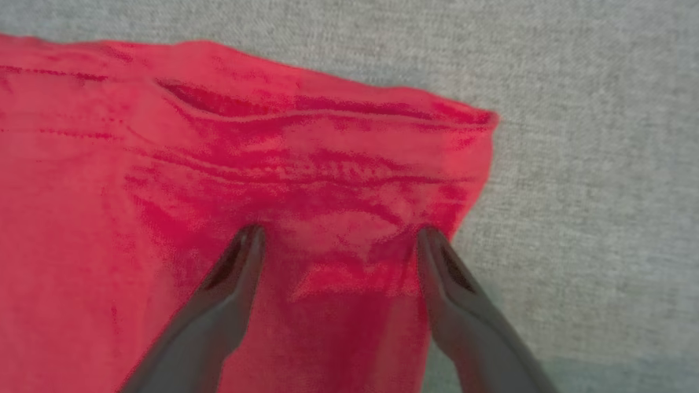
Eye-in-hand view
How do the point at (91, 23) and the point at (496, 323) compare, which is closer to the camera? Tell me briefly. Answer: That would be the point at (496, 323).
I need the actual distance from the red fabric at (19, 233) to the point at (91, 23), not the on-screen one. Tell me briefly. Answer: Approximately 7.0cm.
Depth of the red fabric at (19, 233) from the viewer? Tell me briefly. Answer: Close to 10.9cm.
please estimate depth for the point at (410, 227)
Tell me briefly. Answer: Roughly 10.9cm.
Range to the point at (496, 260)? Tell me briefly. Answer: Roughly 11.1cm from the viewpoint.
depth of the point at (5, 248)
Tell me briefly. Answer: It's about 10.9cm away.
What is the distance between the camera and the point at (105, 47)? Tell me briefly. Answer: It's roughly 11.5cm from the lens.
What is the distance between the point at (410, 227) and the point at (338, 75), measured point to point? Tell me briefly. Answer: About 4.9cm.
